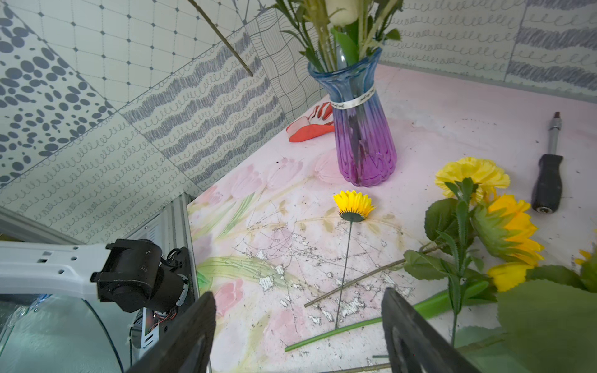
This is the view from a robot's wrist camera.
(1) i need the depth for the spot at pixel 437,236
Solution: ~27.8 cm
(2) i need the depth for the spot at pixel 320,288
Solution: ~32.3 cm
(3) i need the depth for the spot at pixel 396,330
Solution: ~8.2 cm
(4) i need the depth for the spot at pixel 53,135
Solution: ~44.9 cm
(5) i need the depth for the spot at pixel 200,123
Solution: ~57.4 cm
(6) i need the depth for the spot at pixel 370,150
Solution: ~33.3 cm
